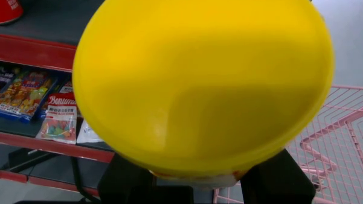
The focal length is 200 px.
Please report the distance between the lens and the spot at (54, 138).
(A) 115.2 centimetres (B) 62.2 centimetres
B
Tell me the distance from the viewpoint to the spot at (87, 132).
(A) 43.3 centimetres (B) 137.1 centimetres (C) 93.3 centimetres (D) 63.6 centimetres
D
what is distance of the spot at (96, 171) to the camera
(A) 97.4 centimetres (B) 59.0 centimetres
A
Which one is more distant from the lens: the spot at (61, 8) or the spot at (7, 118)?
(A) the spot at (7, 118) (B) the spot at (61, 8)
A
Give the 3D distance separating the spot at (7, 118) and the spot at (61, 8).
(A) 54.1 centimetres (B) 96.1 centimetres (C) 170.6 centimetres
A
How far apart, point to point, are the spot at (87, 132) and the spot at (5, 165)?
(A) 64.5 centimetres (B) 45.5 centimetres (C) 32.1 centimetres
A
Straight-line distance, the spot at (54, 138) to the spot at (96, 171)?
(A) 41.9 centimetres (B) 21.3 centimetres
A
Along the viewing direction, how far away is the spot at (5, 165)?
(A) 92.8 centimetres (B) 192.2 centimetres
A
